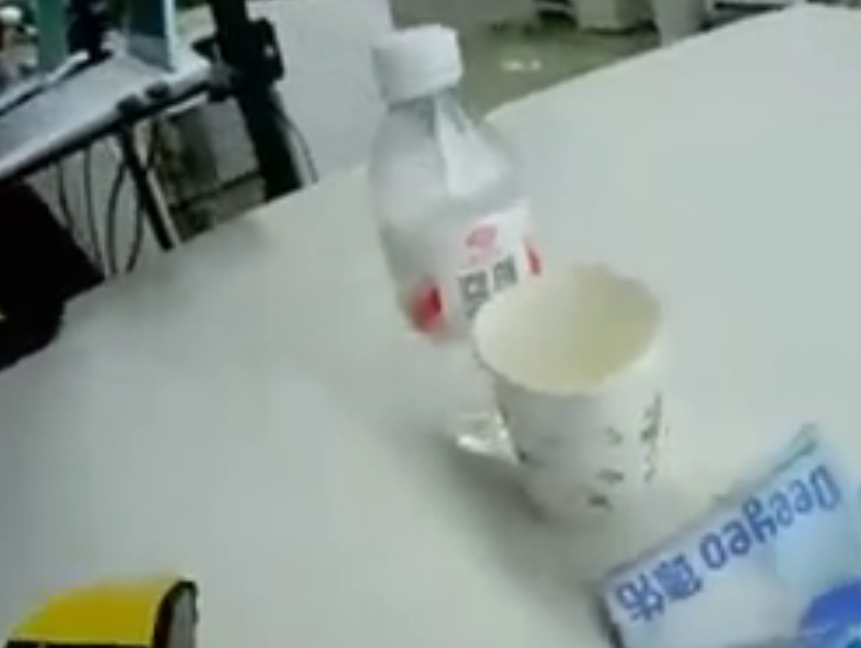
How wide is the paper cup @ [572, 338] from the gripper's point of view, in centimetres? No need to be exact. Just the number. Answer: 6
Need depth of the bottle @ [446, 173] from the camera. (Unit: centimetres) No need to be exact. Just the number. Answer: 26
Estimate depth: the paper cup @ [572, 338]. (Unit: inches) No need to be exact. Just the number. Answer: 10
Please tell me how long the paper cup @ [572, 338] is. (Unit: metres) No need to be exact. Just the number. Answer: 0.09
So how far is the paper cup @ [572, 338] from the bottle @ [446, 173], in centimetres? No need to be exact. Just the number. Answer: 7
